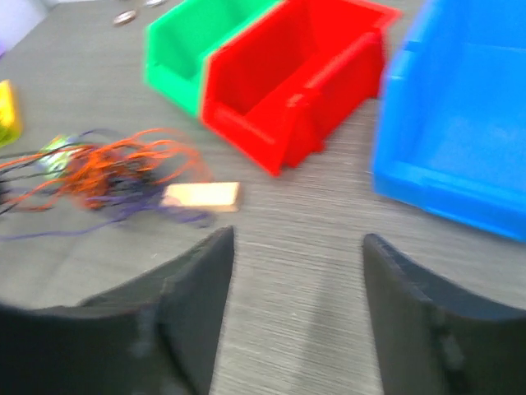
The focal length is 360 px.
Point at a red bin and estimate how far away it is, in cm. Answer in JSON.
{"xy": [295, 72], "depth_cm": 41.3}
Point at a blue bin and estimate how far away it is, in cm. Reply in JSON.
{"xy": [513, 146], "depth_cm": 30.4}
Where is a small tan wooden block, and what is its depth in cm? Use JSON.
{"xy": [213, 197], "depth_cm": 33.0}
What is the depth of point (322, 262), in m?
0.288
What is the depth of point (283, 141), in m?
0.297
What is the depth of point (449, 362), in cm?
5.7
